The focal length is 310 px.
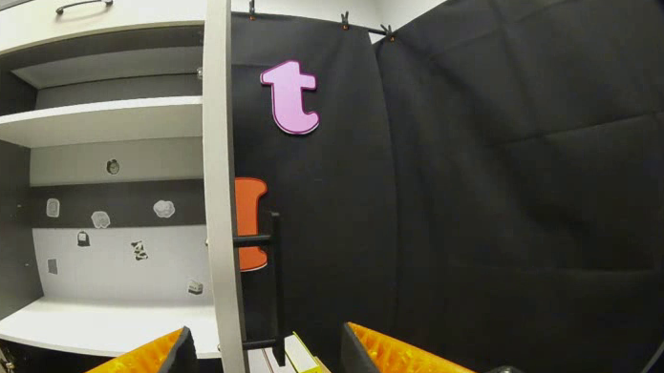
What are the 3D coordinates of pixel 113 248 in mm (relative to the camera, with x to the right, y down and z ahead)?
(-449, 151, 508)

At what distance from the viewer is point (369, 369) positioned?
0.104 m

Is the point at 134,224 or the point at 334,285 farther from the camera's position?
the point at 334,285

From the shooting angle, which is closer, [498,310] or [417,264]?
[498,310]

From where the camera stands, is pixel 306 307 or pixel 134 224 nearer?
pixel 134 224

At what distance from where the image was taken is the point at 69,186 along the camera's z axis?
1.516 ft

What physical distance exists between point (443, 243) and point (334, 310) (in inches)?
16.01

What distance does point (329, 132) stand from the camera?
93.2 cm

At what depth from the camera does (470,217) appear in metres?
0.830

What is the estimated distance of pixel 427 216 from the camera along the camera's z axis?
960mm

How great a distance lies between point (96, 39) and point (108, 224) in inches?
16.57

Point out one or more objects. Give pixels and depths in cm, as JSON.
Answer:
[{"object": "white shoe cabinet", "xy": [98, 121], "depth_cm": 37.2}, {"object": "black handle", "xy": [87, 3], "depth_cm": 28.2}]

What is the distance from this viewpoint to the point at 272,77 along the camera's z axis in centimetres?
86.1

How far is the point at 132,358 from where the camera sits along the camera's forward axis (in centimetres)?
9.2

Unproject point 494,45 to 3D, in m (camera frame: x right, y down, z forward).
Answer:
(0.522, -0.471, 0.746)

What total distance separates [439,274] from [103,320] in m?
0.901

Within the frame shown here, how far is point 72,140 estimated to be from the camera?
0.438 metres

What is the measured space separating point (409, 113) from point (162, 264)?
3.069 feet
